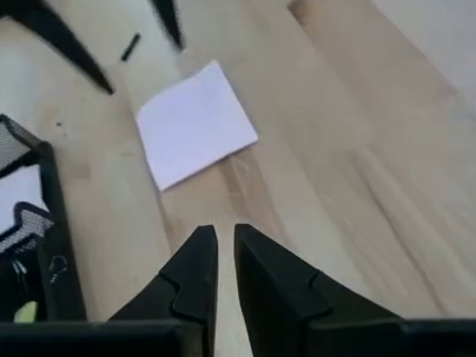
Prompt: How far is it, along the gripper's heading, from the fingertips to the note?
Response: The note is 165 mm ahead.

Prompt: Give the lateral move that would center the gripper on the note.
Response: My estimate is 4 mm left.

